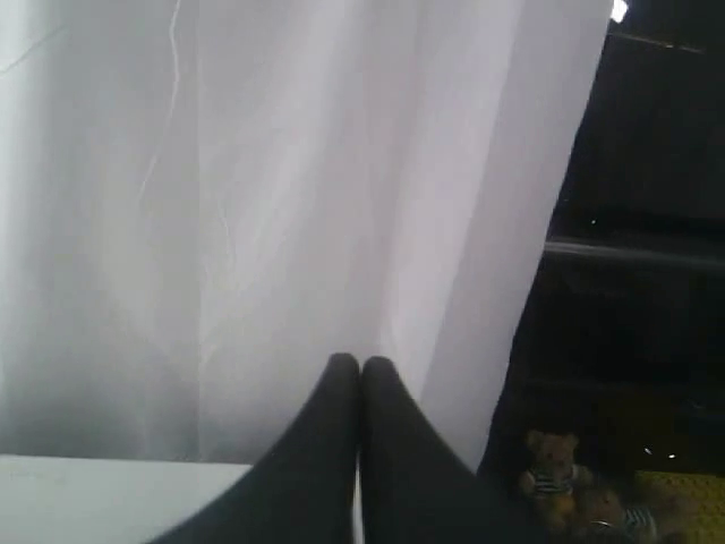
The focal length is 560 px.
Operator: How far away from the viewer does the spot at pixel column 211, row 456 sit?
A) 81.1 cm
B) 57.1 cm
C) 40.1 cm
Robot: A
Operator: Depth of the spot at pixel column 586, row 397 from the viewer?
A) 259.9 cm
B) 166.0 cm
C) 106.0 cm
D) 406.9 cm
Robot: B
Operator: Q: distance between the spot at pixel column 518, row 282 and the spot at pixel column 214, row 170?
A) 39.4 cm
B) 18.9 cm
Robot: A
